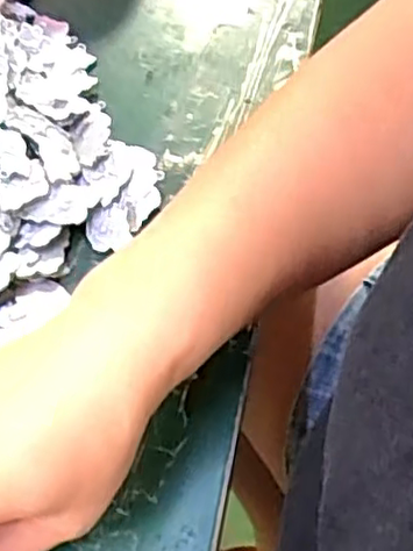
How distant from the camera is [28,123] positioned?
37.5 cm

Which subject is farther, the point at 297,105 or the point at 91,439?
the point at 297,105

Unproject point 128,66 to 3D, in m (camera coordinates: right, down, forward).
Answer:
(-0.045, -0.121, 0.427)

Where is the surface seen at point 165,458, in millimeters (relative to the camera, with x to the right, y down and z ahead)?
(-17, 75, 309)

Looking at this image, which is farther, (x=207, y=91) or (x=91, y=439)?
(x=207, y=91)

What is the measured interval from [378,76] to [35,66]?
0.207 metres

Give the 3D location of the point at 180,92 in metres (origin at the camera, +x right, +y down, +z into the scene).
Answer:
(-0.015, -0.103, 0.416)

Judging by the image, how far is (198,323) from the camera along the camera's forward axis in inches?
10.46

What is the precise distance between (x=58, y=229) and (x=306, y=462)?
0.502 feet

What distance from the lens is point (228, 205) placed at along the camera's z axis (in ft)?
0.916

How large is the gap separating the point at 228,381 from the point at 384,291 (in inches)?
4.73

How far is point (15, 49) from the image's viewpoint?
416 millimetres

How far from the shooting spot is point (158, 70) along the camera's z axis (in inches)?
16.68

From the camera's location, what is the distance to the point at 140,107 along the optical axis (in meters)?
0.418

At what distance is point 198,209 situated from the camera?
11.20 inches

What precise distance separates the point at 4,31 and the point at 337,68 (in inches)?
8.46

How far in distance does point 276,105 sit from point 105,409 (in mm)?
140

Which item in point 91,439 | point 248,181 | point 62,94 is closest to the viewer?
point 91,439

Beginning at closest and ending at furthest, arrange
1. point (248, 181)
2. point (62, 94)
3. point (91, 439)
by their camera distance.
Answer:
1. point (91, 439)
2. point (248, 181)
3. point (62, 94)

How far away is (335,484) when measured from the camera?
0.220 metres

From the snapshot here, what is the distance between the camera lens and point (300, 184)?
28.7cm

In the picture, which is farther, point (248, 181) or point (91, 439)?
point (248, 181)

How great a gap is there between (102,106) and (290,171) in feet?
0.520
